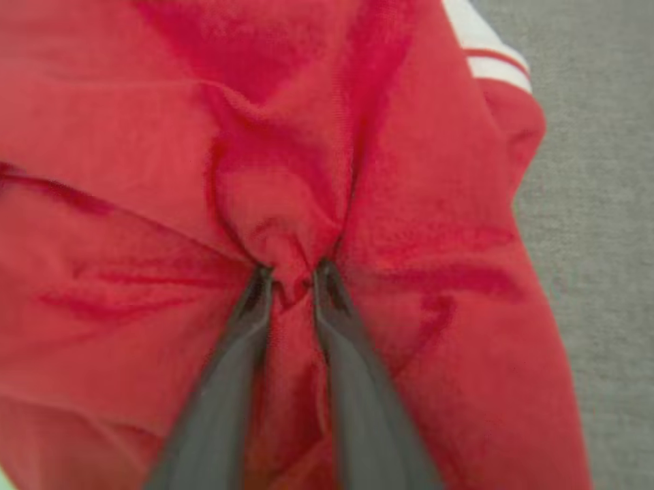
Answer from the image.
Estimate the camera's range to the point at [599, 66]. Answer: 10.6 cm
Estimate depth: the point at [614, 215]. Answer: 9.3 cm
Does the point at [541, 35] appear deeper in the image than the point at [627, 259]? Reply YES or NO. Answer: YES
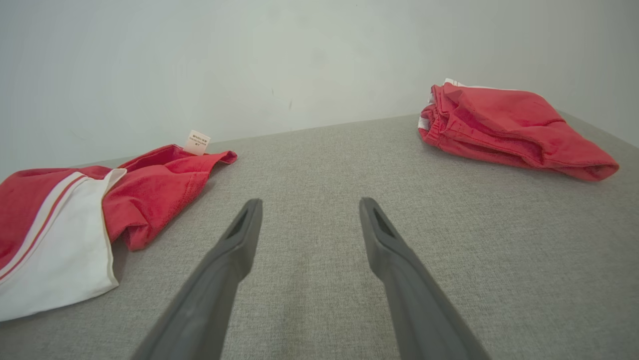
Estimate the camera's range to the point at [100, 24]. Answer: 45.9 cm
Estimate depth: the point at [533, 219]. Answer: 18.2 cm
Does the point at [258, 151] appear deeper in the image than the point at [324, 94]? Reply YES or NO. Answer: NO
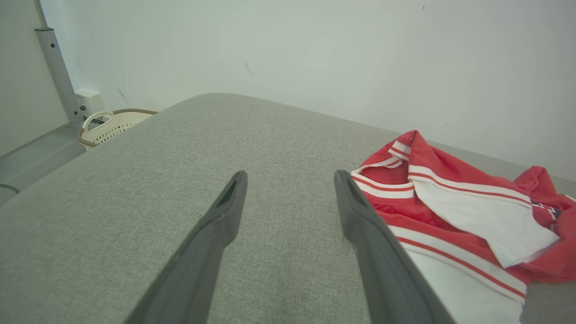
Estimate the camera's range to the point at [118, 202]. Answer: 19.5 cm
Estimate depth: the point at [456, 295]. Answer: 16.6 cm
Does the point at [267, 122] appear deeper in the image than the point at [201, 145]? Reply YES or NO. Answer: YES
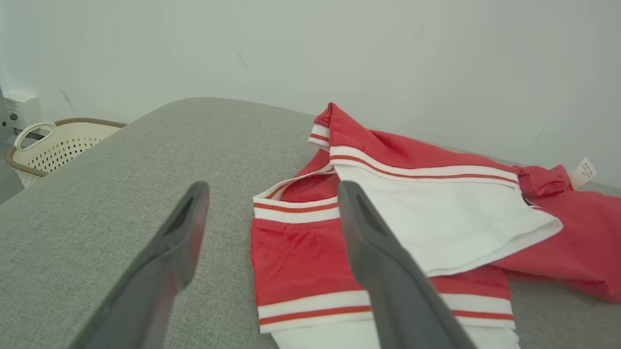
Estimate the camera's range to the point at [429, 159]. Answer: 28.8 cm
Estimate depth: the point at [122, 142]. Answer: 32.9 cm
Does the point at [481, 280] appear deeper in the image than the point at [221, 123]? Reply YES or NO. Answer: NO
